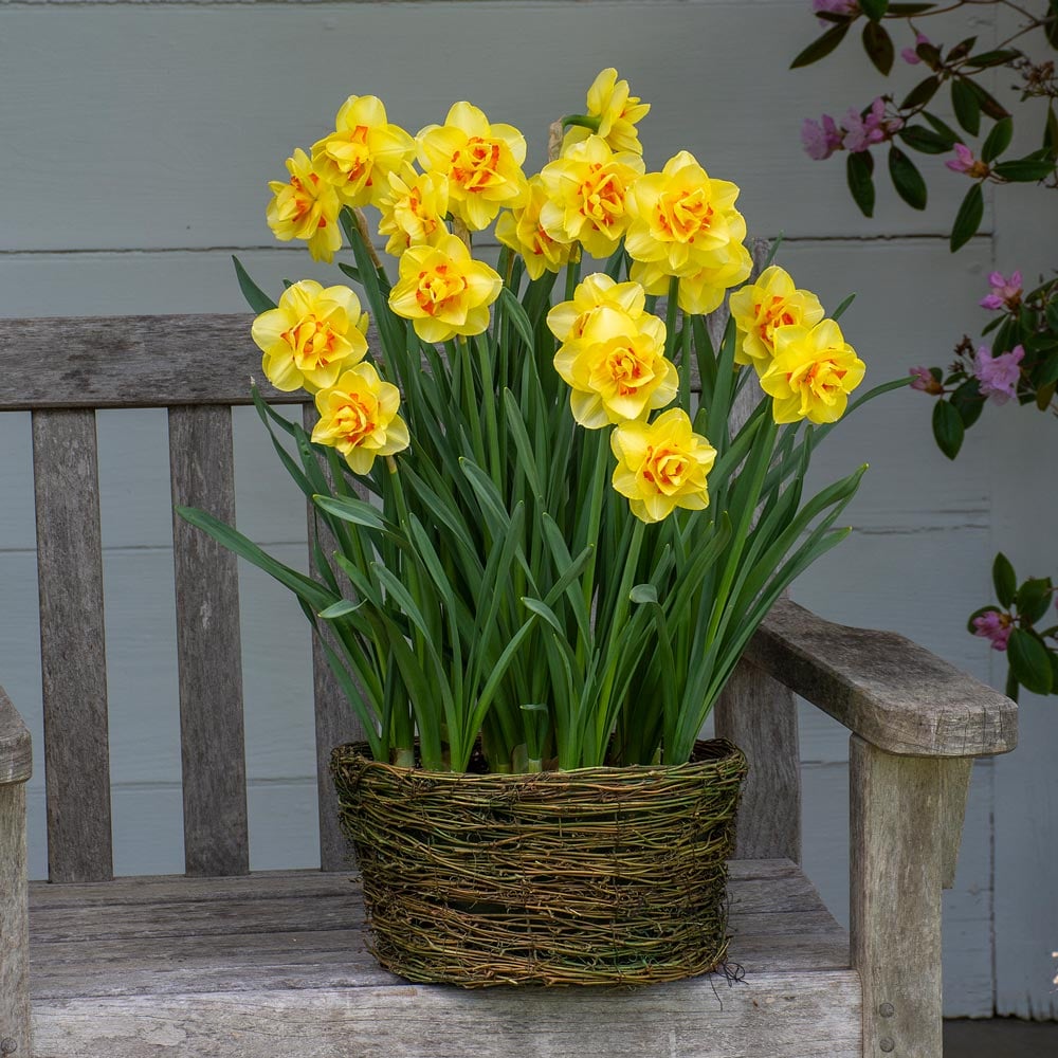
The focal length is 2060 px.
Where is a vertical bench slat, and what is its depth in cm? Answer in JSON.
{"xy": [71, 645], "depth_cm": 198.7}
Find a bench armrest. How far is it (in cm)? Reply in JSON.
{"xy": [883, 686], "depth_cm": 154.7}
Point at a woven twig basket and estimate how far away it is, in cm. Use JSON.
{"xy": [544, 868], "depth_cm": 145.3}
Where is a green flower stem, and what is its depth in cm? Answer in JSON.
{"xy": [612, 643], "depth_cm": 146.8}
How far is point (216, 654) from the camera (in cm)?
199.6
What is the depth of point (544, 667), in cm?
152.1
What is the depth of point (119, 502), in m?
2.490
